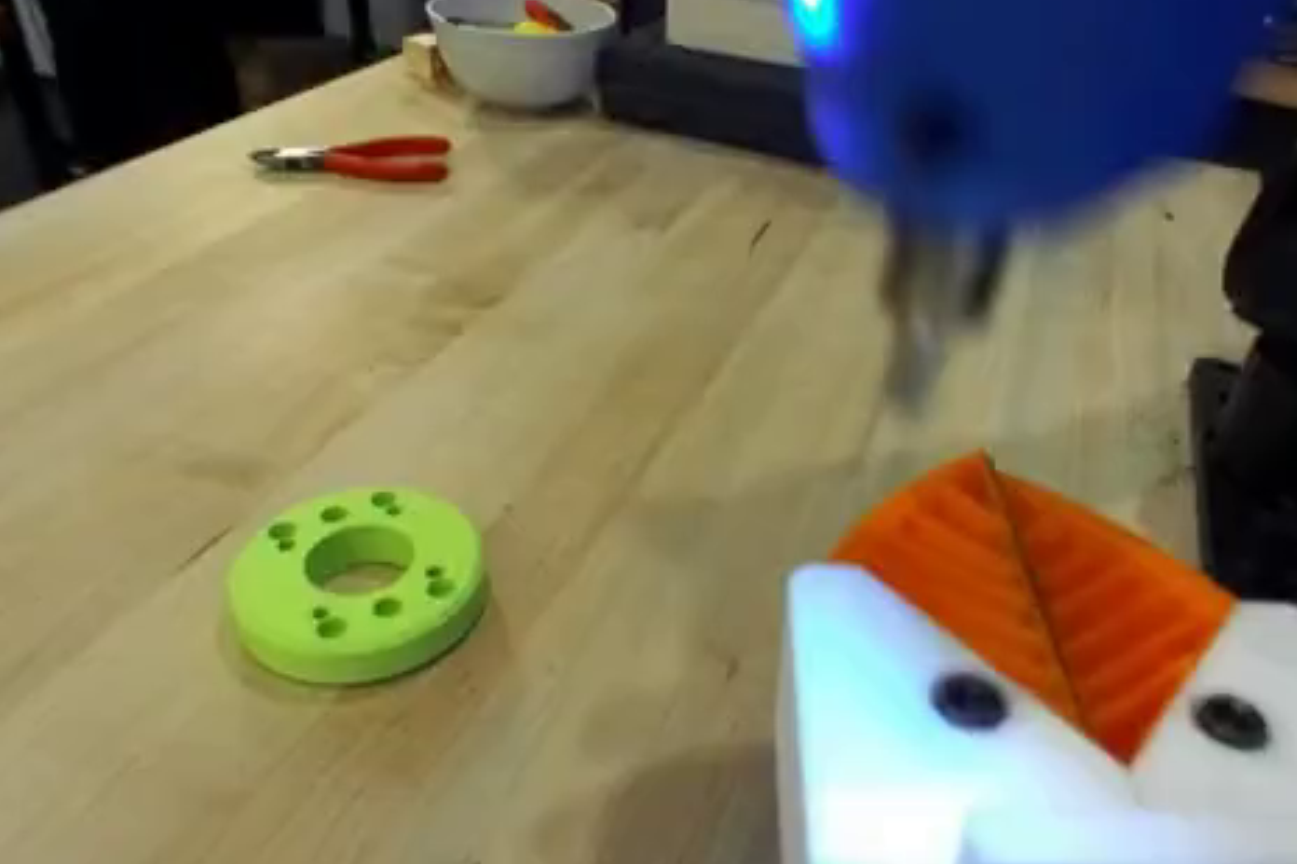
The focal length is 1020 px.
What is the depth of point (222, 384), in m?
0.491
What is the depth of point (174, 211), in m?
0.642
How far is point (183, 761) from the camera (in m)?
0.321
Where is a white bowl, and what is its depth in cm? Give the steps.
Position in the image: (521, 43)
Edge pixels: (437, 48), (602, 48)
Size in pixels = 602 - 437 = 165 px
Actual size: about 13.0 cm
Depth = focal length * actual size / size in pixels = 1020 * 13.0 / 165 = 80.4 cm
